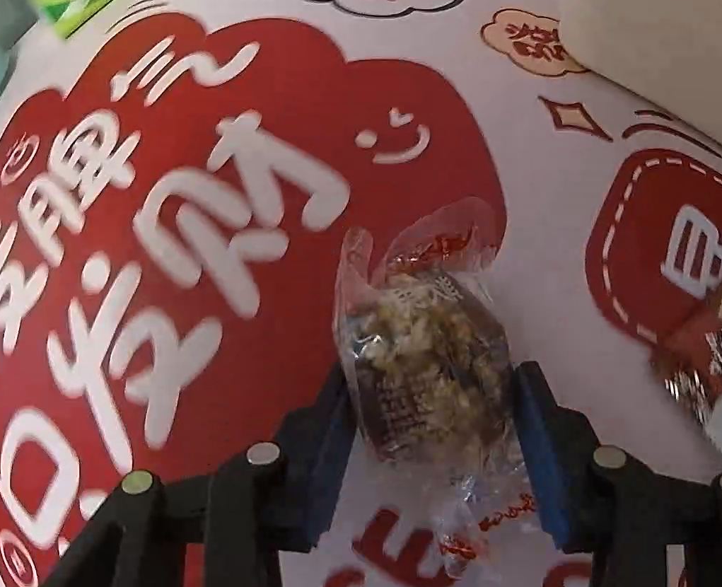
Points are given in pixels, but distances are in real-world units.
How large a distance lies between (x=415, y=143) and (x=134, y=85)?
0.158 m

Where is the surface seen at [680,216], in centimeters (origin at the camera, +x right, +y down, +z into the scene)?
(12.2, -2.9, 13.3)

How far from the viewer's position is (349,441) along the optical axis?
3.99 inches

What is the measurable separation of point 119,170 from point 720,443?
0.263 meters

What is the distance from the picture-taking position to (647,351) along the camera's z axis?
12.0 cm

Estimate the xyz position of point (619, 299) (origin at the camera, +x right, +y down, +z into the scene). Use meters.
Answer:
(0.085, 0.003, 0.127)

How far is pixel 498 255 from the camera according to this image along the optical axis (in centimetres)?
13.7

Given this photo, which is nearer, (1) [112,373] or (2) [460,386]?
(2) [460,386]

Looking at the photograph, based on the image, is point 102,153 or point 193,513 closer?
point 193,513

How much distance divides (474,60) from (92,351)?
0.651 ft

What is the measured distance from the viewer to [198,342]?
0.140 meters

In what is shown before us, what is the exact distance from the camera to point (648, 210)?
0.135 meters

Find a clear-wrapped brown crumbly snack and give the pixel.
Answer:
(433, 358)

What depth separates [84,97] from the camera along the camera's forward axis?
7.67 inches

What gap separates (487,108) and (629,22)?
0.070m

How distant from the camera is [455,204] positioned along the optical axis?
145mm

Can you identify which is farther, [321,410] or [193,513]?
[321,410]

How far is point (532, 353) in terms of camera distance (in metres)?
0.126
